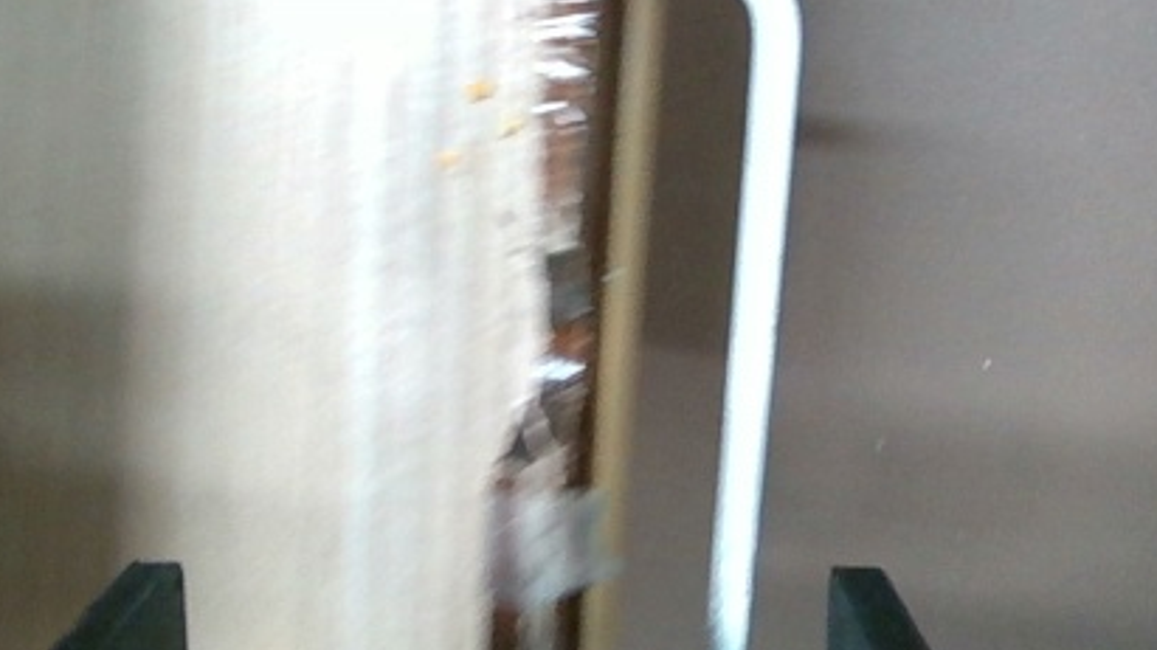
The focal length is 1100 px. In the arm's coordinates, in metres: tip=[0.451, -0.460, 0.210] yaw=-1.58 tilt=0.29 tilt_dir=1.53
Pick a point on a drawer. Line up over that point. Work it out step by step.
Drawer: at (204, 206)
Spot straight below the gripper: (586, 497)
Offset right in the picture: about -0.119 m
Offset up in the picture: about 0.049 m
Picture right, in the arm's axes = (cos(yaw), sin(yaw)) = (cos(-1.58), sin(-1.58)) = (-0.009, -1.000)
Picture up, in the arm's axes = (-sin(yaw), cos(yaw)) = (1.000, -0.009)
Move = offset right * picture right + offset up * picture up = -0.119 * (-0.009, -1.000) + 0.049 * (1.000, -0.009) = (0.050, 0.119) m
Target = tip + move = (0.451, -0.460) + (0.050, 0.119) = (0.501, -0.341) m
Length of the move = sqrt(0.050^2 + 0.119^2) = 0.129 m
Already lined up (within 0.02 m)? 0.129 >= 0.02, so no
